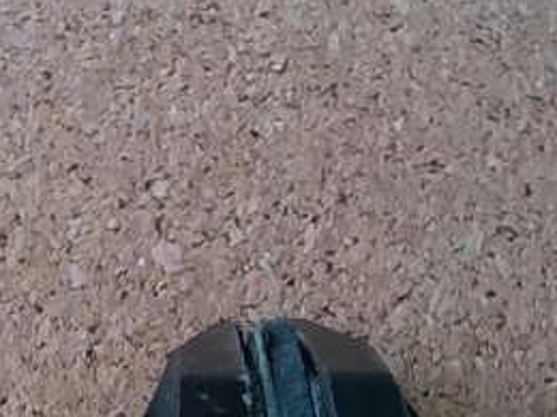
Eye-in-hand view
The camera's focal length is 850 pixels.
The spot at (183, 195) — depth?
Answer:
About 12.1 cm.
How far from the camera would you say the spot at (217, 336) is?
Answer:
Close to 9.4 cm.
The spot at (375, 58) is it farther from camera than the spot at (181, 328)? True or false?
Answer:
true
Can you tell how far the spot at (168, 99) is from the camera?
Answer:
Somewhere near 13.0 cm.
Need depth of the spot at (420, 184) from the camera.
Answer:
It's roughly 12.4 cm from the lens.
For this image, determine the depth of the spot at (172, 37).
Answer:
The depth is 13.6 cm.
What's the as-the-crow-flies distance from the spot at (172, 37) to the spot at (420, 184)?
Answer:
Straight line: 4.6 cm.
